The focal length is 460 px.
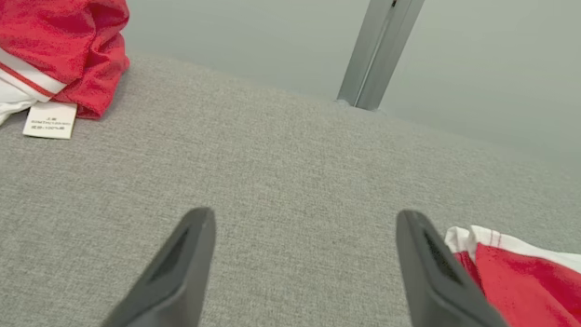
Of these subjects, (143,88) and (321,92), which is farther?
(321,92)

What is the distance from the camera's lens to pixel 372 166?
1.107 feet

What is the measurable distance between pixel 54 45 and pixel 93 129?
0.055m

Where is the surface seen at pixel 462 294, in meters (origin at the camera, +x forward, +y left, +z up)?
(0.080, -0.031, -0.024)

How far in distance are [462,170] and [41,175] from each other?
30.5 centimetres

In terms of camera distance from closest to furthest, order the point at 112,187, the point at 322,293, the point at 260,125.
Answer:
1. the point at 322,293
2. the point at 112,187
3. the point at 260,125

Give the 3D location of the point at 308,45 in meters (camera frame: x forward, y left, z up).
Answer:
(0.719, -0.028, 0.182)

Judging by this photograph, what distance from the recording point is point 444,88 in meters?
0.748

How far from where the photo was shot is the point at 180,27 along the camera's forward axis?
711 millimetres

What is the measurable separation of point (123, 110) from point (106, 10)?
0.067m

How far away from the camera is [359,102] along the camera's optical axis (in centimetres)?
77.0

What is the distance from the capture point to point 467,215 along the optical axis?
1.032 ft

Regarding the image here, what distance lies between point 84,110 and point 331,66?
495 millimetres

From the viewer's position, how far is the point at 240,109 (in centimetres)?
36.5

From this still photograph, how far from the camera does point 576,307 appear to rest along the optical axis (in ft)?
0.802

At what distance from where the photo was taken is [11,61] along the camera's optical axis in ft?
0.915

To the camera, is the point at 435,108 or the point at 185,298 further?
the point at 435,108

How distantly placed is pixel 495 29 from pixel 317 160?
509 mm

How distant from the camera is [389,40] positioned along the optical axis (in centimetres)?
71.2

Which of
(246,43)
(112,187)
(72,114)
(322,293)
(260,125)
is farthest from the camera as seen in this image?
(246,43)

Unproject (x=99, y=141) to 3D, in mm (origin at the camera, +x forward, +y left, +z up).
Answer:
(281, 118, 14)

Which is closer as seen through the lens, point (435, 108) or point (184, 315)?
point (184, 315)

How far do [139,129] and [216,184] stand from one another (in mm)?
73
